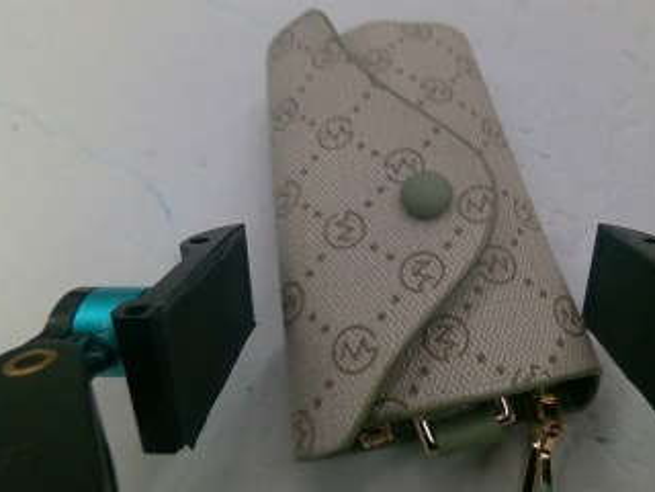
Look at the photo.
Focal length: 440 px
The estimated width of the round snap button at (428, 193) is 1.1 cm.
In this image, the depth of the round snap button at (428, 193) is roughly 9.2 cm.
